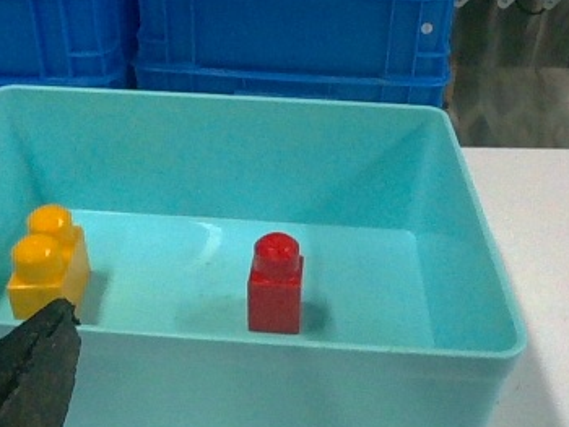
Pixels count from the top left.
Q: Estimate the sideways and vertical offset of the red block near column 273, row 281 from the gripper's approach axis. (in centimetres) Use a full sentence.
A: To line the gripper up with the red block near column 273, row 281 in its own frame, it should move 2.4 cm left and 16.2 cm down.
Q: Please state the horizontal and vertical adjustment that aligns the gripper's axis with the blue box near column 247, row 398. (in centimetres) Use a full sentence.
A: To line the gripper up with the blue box near column 247, row 398 in its own frame, it should move 2.9 cm left and 13.6 cm down.
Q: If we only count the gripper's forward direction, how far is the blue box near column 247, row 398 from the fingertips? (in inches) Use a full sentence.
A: The forward offset of the blue box near column 247, row 398 from the gripper's fingertips along the gripper's pointing direction is 4.1 in.
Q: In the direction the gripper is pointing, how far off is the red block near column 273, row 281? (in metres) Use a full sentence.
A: In the pointing direction, the distance still to close between the jaws and the red block near column 273, row 281 is 0.209 m.
